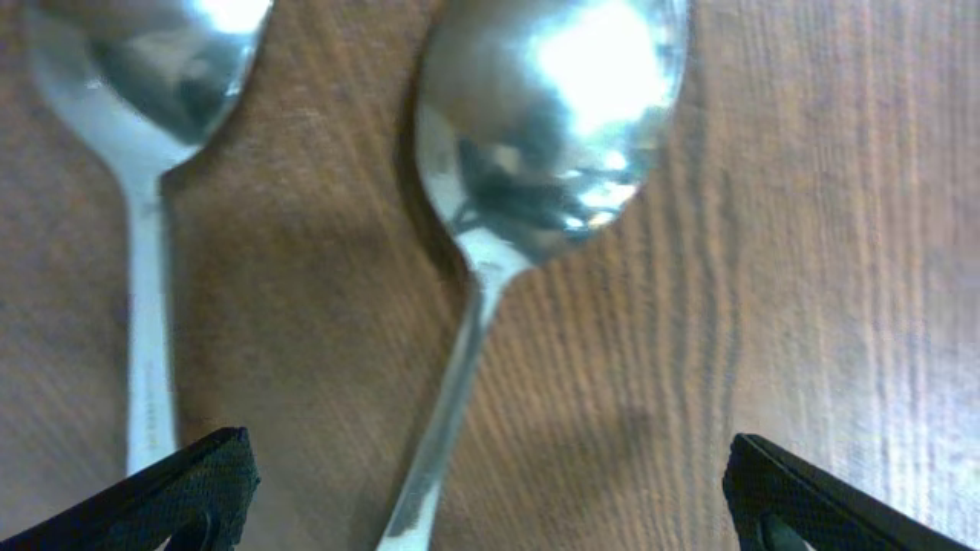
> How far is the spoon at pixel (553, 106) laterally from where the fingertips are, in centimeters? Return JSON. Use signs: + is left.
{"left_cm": -1.2}
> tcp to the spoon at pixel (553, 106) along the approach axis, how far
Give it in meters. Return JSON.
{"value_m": 0.018}
